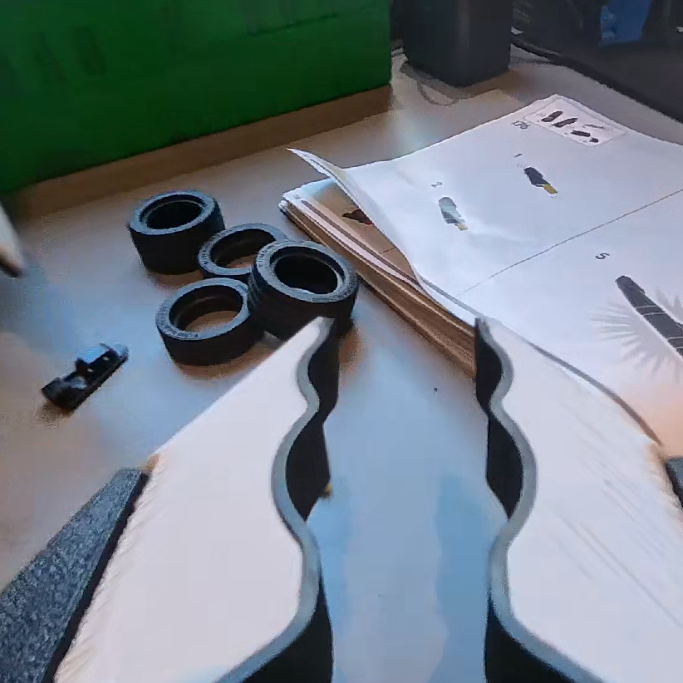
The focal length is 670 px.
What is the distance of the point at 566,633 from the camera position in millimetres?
66

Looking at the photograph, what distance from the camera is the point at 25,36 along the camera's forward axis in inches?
14.89

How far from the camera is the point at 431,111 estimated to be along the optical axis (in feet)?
1.439

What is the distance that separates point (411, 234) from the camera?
30.3 centimetres

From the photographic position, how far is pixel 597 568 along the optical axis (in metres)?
0.074

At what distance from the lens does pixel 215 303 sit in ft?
1.013

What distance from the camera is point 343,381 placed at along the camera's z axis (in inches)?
10.46
